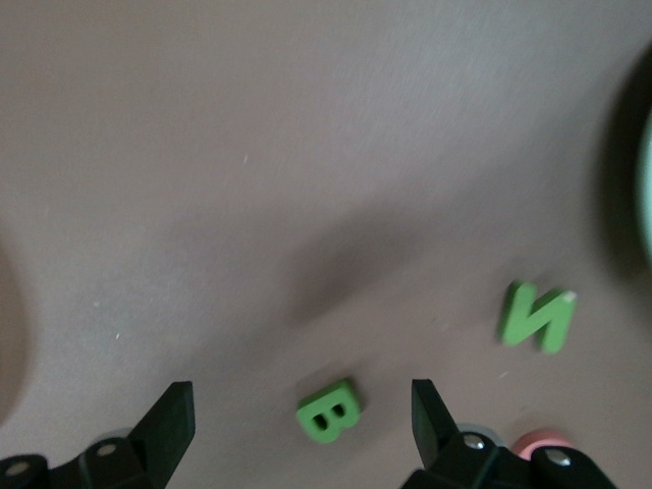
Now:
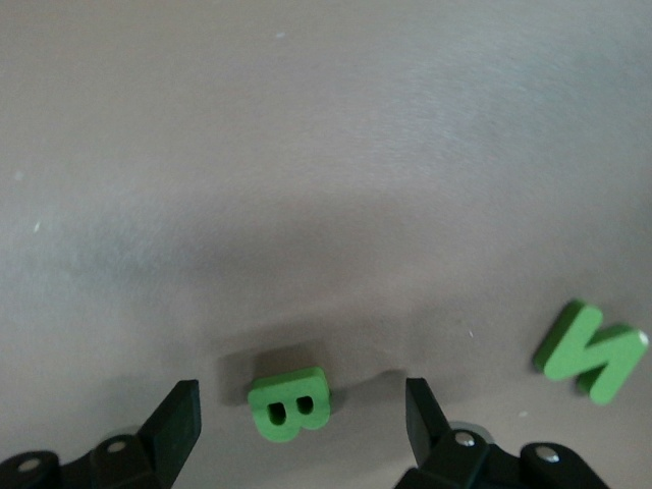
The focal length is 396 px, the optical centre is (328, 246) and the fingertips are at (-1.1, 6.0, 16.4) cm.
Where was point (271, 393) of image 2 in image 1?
[312, 409]
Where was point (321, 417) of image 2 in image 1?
[353, 416]
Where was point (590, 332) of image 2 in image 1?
[529, 304]
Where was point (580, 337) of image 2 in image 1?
[523, 309]
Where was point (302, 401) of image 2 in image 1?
[336, 409]
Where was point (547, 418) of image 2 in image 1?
[520, 373]
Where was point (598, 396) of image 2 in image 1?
[551, 346]
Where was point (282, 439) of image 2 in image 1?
[329, 440]
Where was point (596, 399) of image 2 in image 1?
[551, 349]
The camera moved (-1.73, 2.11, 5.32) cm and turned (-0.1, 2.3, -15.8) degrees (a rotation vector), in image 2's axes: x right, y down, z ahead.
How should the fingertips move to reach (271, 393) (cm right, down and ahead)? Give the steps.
In image 1: (312, 409)
Lens distortion: small
Corrected for the turn = (312, 409) rotated by (0.1, -2.3, 15.8) degrees = (252, 396)
Disparity in x = 252 − 271 = -19 px
Pixels from centre = 252 − 328 = -76 px
Depth = (focal length × move right − pixels from centre × move ahead) / disparity = (396 × (-1.73) − (-76) × 5.32) / (-19) = (-685.08 − (-404.32)) / (-19) = -280.76 / (-19) = 14.8 cm
Right of the camera = (x − centre x) × depth / focal length = (271 − 328) × 14.8 / 396 = -2.1 cm
Down from the camera = (y − centre y) × depth / focal length = (393 − 246) × 14.8 / 396 = 5.5 cm
From the fingertips = (right, down, depth) − fingertips = (-2.1, 5.5, 14.8) − (-1.1, 6.0, 16.4) = (-1.0, -0.5, -1.6) cm
Would closing now pinch that exact spot? yes
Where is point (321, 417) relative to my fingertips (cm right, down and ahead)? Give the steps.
In image 1: (353, 416)
Lens distortion: small
Corrected for the turn = (353, 416) rotated by (0.1, -2.3, 15.8) degrees = (290, 414)
Disparity in x = 290 − 321 = -31 px
Pixels from centre = 290 − 328 = -38 px
Depth = (focal length × move right − pixels from centre × move ahead) / disparity = (396 × (-1.73) − (-38) × 5.32) / (-31) = (-685.08 − (-202.16)) / (-31) = -482.92 / (-31) = 15.6 cm
Right of the camera = (x − centre x) × depth / focal length = (321 − 328) × 15.6 / 396 = -0.3 cm
Down from the camera = (y − centre y) × depth / focal length = (417 − 246) × 15.6 / 396 = 6.7 cm
From the fingertips = (right, down, depth) − fingertips = (-0.3, 6.7, 15.6) − (-1.1, 6.0, 16.4) = (0.8, 0.7, -0.8) cm
Would closing now pinch that exact spot? yes
